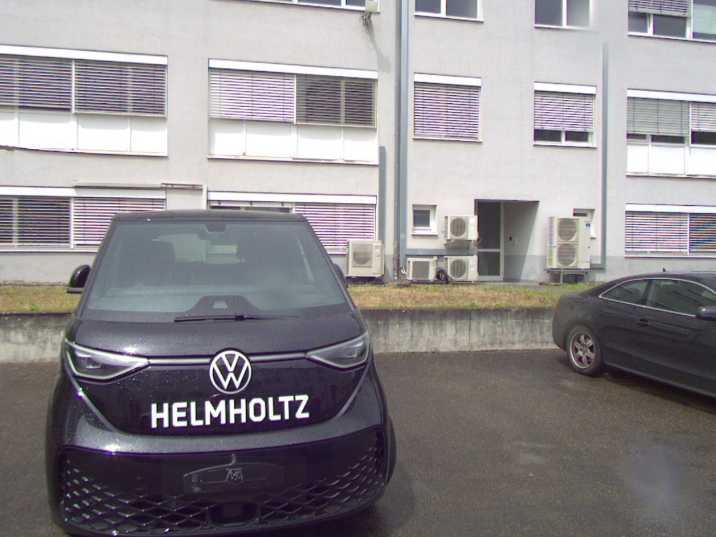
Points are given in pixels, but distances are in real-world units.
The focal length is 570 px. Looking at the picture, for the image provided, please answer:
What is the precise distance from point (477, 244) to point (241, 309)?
579 inches

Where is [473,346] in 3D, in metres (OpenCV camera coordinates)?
(1.77, 1.17, 9.21)

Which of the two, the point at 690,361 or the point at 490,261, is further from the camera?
the point at 490,261

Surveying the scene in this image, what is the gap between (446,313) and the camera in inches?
358

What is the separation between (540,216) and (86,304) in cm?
1476

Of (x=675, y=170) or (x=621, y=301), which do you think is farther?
(x=675, y=170)

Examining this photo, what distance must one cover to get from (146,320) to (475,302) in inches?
284

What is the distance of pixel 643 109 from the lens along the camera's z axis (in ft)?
55.3

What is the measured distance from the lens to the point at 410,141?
14.7m

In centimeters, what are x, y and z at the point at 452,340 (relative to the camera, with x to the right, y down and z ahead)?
(144, 107, 913)

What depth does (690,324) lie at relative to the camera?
6434mm

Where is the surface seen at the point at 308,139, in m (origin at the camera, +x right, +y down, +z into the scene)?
(-1.25, -3.09, 14.06)

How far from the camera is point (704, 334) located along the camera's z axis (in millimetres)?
6188

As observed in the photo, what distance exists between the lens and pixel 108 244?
3656 millimetres

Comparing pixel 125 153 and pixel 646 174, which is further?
pixel 646 174

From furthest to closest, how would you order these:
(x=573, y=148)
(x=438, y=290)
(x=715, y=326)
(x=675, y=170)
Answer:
(x=675, y=170), (x=573, y=148), (x=438, y=290), (x=715, y=326)

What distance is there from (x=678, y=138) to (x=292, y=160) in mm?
14482

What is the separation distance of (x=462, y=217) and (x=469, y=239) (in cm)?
62

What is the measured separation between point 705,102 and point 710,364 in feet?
46.1

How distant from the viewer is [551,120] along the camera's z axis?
15964mm

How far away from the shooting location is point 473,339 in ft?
30.3

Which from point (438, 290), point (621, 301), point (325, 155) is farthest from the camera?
point (325, 155)

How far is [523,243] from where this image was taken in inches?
657
